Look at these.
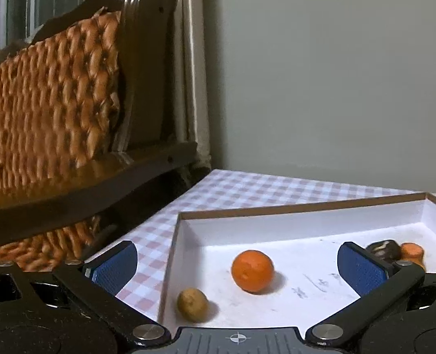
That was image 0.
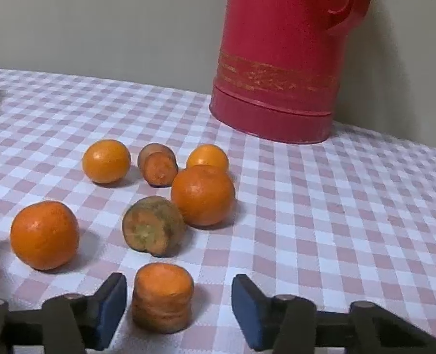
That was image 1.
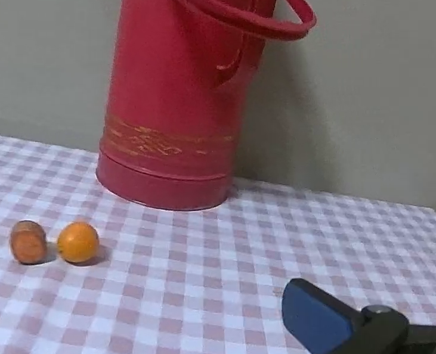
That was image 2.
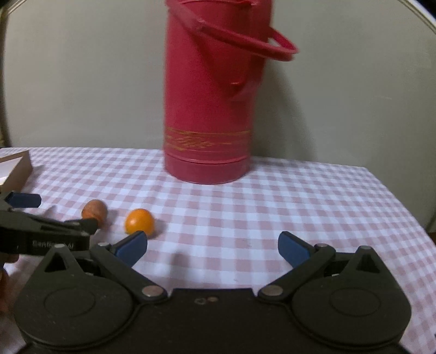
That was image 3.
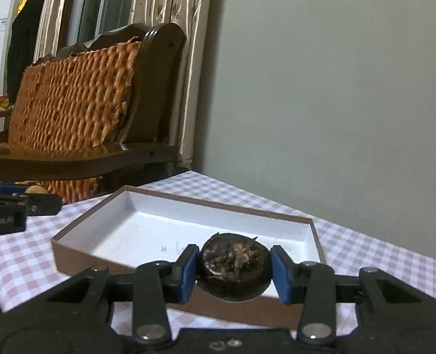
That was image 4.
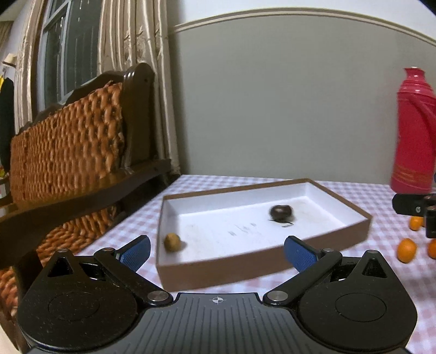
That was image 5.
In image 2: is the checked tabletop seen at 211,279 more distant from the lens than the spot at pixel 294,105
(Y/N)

N

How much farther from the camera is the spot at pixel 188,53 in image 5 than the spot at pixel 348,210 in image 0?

24.7 cm

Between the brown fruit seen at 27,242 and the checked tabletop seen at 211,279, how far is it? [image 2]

14.7 cm

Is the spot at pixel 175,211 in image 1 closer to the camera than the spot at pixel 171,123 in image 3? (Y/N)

Y

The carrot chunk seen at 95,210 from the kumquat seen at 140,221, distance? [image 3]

5.8 cm

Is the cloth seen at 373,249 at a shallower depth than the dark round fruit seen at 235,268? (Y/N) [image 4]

N

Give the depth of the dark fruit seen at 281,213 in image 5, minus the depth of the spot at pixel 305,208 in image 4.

-27.6 cm

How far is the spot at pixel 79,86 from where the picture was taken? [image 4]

85.8 cm

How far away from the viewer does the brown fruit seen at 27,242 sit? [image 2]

30.3 cm

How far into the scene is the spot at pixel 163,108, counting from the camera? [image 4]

74.4 cm

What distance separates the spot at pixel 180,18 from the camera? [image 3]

17.7 cm

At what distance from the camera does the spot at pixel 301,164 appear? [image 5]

59.8 cm

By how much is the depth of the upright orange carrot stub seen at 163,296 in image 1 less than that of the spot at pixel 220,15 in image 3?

3.4 cm

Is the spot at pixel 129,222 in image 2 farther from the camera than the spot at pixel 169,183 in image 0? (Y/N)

N

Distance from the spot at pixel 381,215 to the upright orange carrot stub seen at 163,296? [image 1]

21.8 cm

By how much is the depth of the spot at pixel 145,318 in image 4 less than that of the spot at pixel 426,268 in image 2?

38.3 cm

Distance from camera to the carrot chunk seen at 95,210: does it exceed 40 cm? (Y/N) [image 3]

N

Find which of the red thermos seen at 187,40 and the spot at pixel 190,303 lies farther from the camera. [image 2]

the red thermos seen at 187,40

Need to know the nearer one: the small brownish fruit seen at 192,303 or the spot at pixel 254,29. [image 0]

the small brownish fruit seen at 192,303

